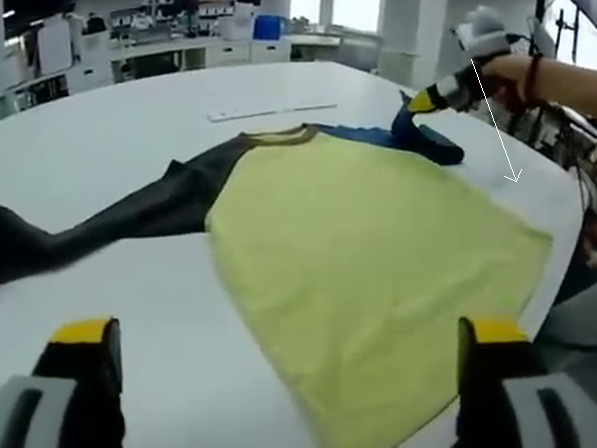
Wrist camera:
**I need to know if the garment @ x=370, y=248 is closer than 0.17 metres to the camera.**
No

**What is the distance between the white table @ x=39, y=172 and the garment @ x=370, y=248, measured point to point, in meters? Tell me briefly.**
Estimated: 0.522 metres.

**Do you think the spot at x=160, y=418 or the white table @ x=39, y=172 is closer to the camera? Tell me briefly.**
That's the spot at x=160, y=418.

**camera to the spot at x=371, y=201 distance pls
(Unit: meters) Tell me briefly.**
Roughly 0.339 metres.

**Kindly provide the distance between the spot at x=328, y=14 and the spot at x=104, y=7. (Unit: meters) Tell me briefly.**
~5.042 metres

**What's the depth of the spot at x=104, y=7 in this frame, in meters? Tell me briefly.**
Somewhere near 3.859 metres.

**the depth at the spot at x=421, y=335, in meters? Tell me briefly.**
0.205 metres from the camera.

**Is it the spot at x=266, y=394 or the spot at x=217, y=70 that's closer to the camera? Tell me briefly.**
The spot at x=266, y=394, by the look of it.

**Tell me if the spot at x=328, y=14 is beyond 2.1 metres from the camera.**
Yes

